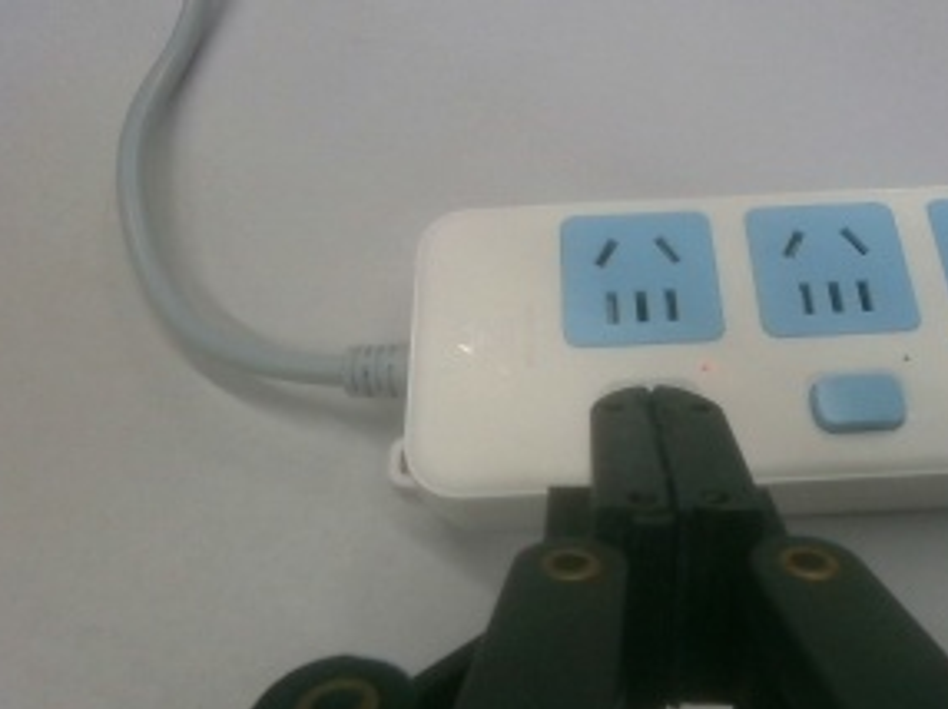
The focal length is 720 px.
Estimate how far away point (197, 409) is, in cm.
18.1
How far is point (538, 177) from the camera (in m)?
0.207
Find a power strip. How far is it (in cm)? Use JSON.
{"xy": [810, 332], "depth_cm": 15.2}
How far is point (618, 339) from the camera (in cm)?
15.2
